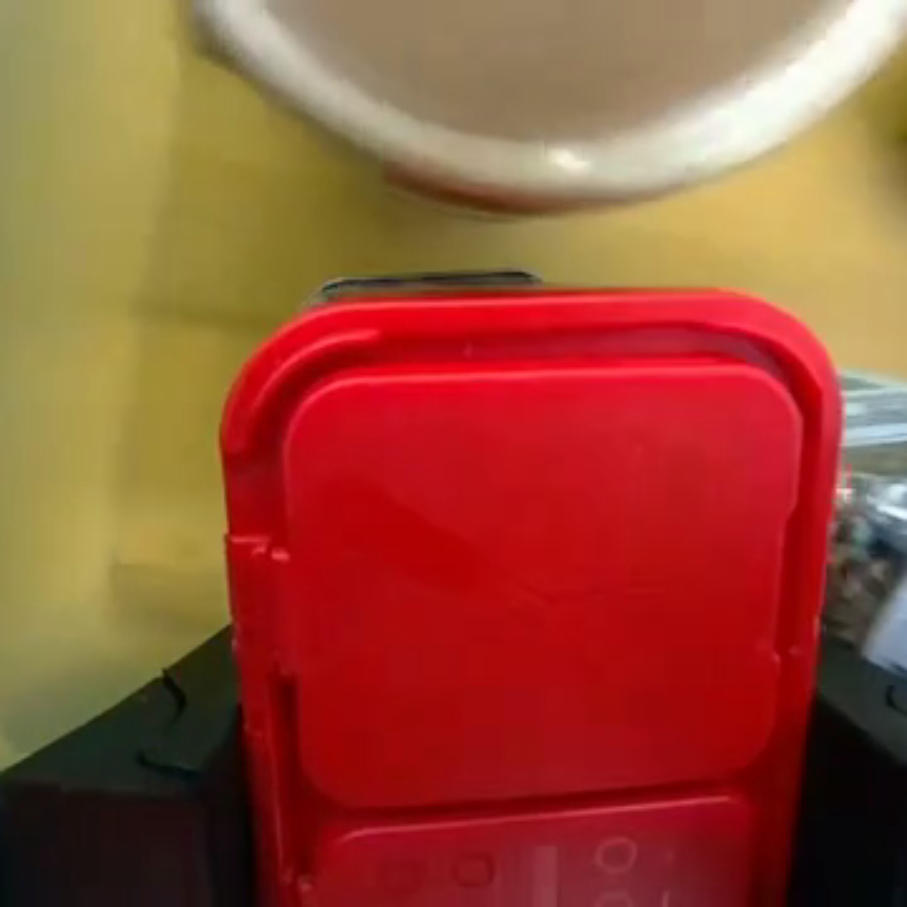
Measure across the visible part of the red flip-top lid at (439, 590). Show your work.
True size ≈ 4.7 cm
Opposite edges: (230, 590), (820, 590)
Size in pixels = 820 - 230 = 590 px
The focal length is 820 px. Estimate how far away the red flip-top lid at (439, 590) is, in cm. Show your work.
Distance = focal length * true size / size in pixels = 820 * 4.7 / 590 = 6.5 cm
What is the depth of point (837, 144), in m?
0.163
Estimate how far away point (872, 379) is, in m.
0.172
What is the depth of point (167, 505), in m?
0.178
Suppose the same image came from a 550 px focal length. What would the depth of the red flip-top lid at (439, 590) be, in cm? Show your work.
Distance = focal length * true size / size in pixels = 550 * 4.7 / 590 = 4.4 cm
